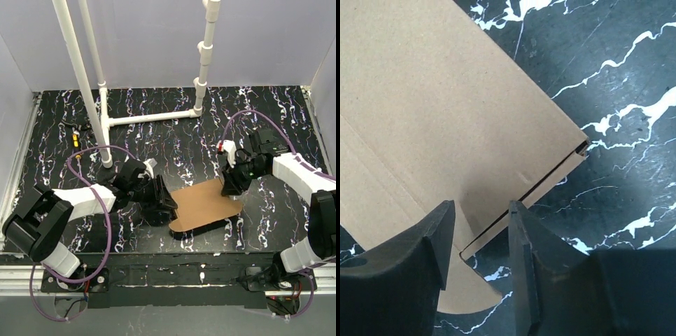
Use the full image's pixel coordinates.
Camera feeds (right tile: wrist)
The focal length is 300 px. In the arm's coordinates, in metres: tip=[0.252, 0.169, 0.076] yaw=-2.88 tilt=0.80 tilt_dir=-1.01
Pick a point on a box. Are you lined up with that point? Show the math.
Box: at (401, 119)
Spot straight below the gripper: (487, 201)
Gap right in the image: about -0.049 m
Gap up in the image: about 0.044 m
Image right, in the arm's axes = (cos(yaw), sin(yaw)) = (cos(-2.88), sin(-2.88)) = (-0.966, -0.259)
Image up, in the arm's axes = (-sin(yaw), cos(yaw)) = (0.259, -0.966)
Move = gap right * image right + gap up * image up = -0.049 * (-0.966, -0.259) + 0.044 * (0.259, -0.966) = (0.059, -0.030) m
New position = tip + move = (0.252, 0.169) + (0.059, -0.030) = (0.311, 0.139) m
Length of the move = sqrt(0.059^2 + (-0.030)^2) = 0.066 m
Lined up (within 0.02 m)? 0.066 >= 0.02, so no
